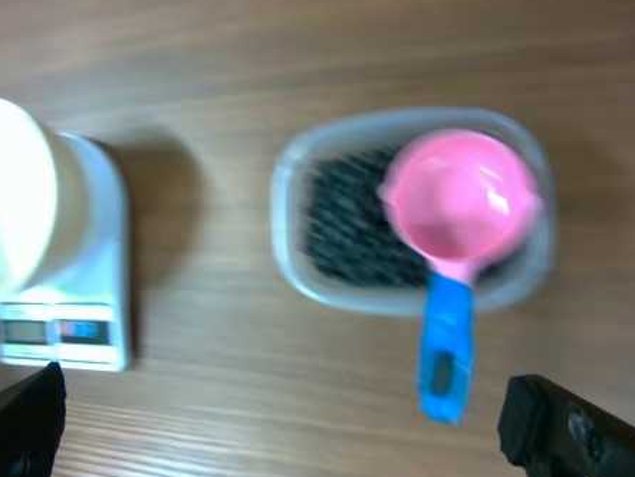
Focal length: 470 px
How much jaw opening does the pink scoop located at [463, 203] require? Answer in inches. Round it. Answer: approximately 3 in
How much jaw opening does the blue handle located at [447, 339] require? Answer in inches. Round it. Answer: approximately 1 in
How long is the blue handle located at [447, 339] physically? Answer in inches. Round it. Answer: approximately 3 in
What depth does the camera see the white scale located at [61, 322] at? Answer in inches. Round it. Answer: approximately 17 in
